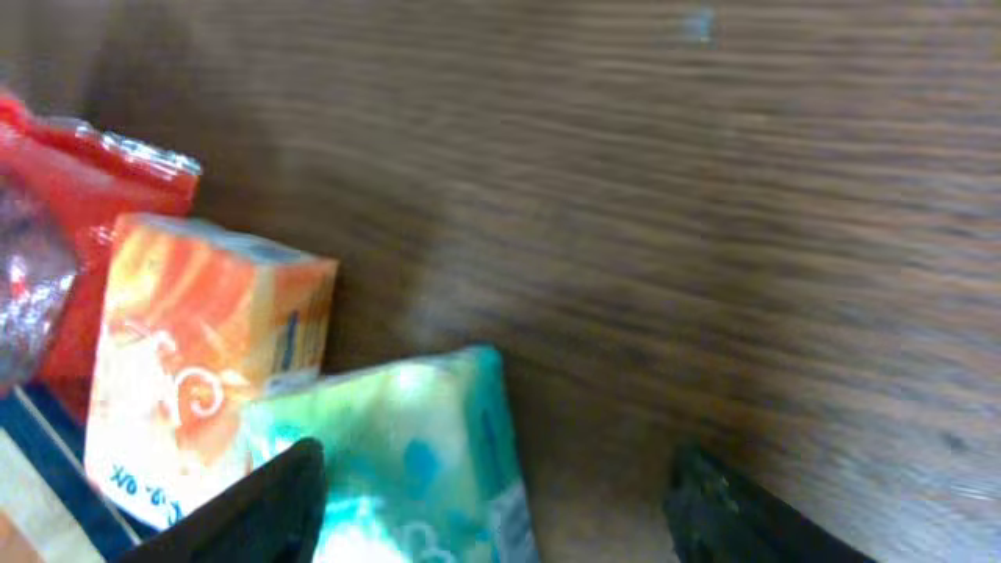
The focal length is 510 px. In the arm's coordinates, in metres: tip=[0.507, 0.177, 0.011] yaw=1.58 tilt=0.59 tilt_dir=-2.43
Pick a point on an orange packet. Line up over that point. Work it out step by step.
Orange packet: pixel (216, 296)
Spot straight below the gripper: (494, 466)
Gap right in the image ~ -0.061 m
Gap up in the image ~ 0.032 m
Image right, in the arm's axes = (cos(yaw), sin(yaw)) = (cos(1.58), sin(1.58)) = (-0.009, 1.000)
Image up, in the arm's axes = (-sin(yaw), cos(yaw)) = (-1.000, -0.009)
Move = gap right * image right + gap up * image up = -0.061 * (-0.009, 1.000) + 0.032 * (-1.000, -0.009) = (-0.031, -0.061) m
New position = tip + move = (0.507, 0.177) + (-0.031, -0.061) = (0.476, 0.116) m
Length of the move = sqrt((-0.031)**2 + (-0.061)**2) = 0.068 m
Already lined up (within 0.02 m)? 0.068 >= 0.02, so no
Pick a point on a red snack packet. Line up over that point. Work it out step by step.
Red snack packet: pixel (99, 177)
Spot straight below the gripper: (494, 466)
Gap right in the image ~ -0.108 m
Gap up in the image ~ 0.062 m
Image right, in the arm's axes = (cos(yaw), sin(yaw)) = (cos(1.58), sin(1.58)) = (-0.009, 1.000)
Image up, in the arm's axes = (-sin(yaw), cos(yaw)) = (-1.000, -0.009)
Move = gap right * image right + gap up * image up = -0.108 * (-0.009, 1.000) + 0.062 * (-1.000, -0.009) = (-0.061, -0.109) m
New position = tip + move = (0.507, 0.177) + (-0.061, -0.109) = (0.446, 0.068) m
Length of the move = sqrt((-0.061)**2 + (-0.109)**2) = 0.125 m
Already lined up (within 0.02 m)? 0.125 >= 0.02, so no
